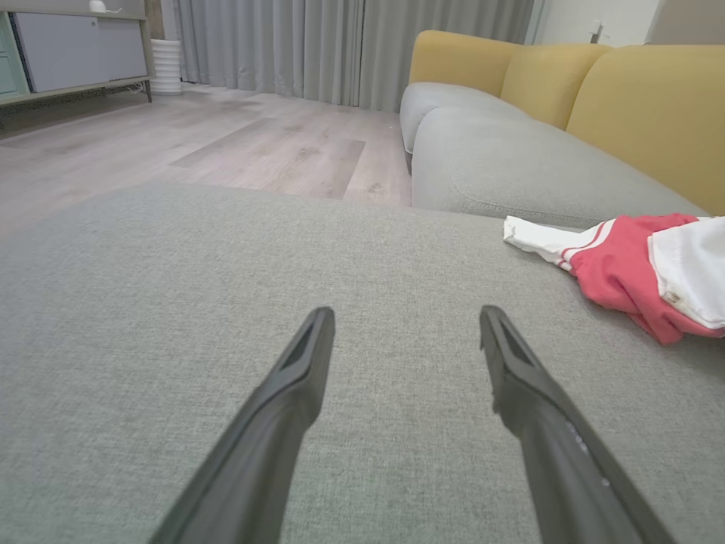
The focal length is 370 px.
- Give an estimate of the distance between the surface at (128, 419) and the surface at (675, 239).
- 0.351 m
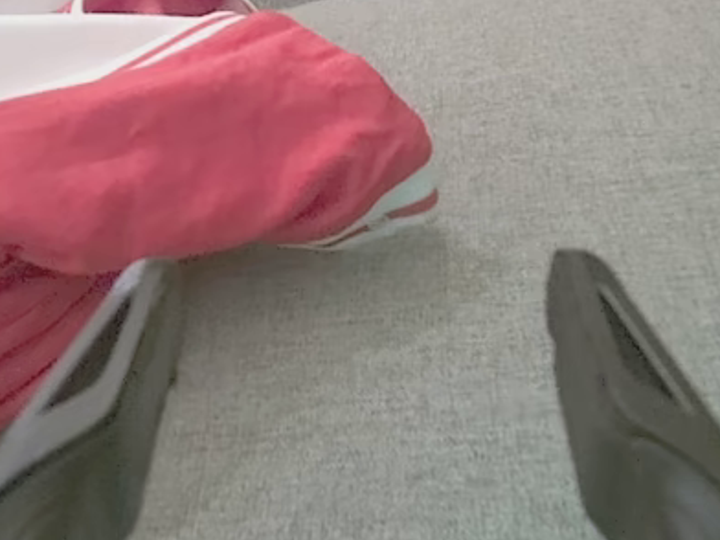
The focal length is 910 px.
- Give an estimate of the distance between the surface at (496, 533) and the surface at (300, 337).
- 0.068 m
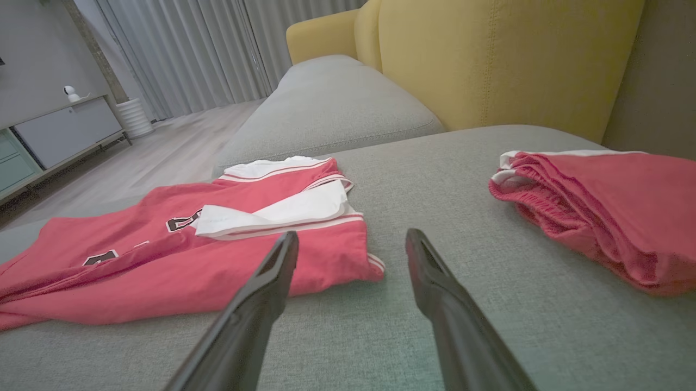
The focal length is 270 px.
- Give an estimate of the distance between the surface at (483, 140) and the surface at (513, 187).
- 0.175 m
